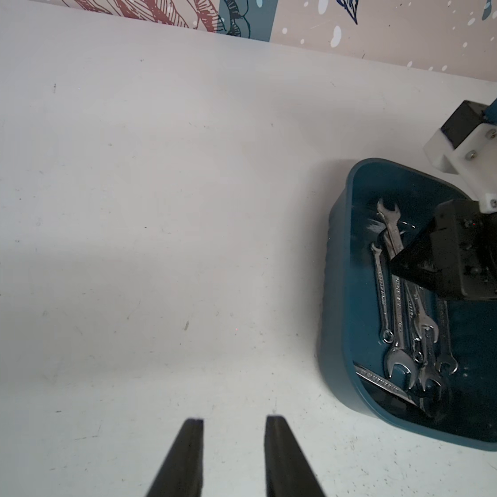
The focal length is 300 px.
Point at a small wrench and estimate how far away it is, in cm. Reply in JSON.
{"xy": [387, 336], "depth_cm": 30.5}
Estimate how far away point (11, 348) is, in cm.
23.1
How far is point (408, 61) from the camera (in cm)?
54.9
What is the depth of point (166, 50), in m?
0.410
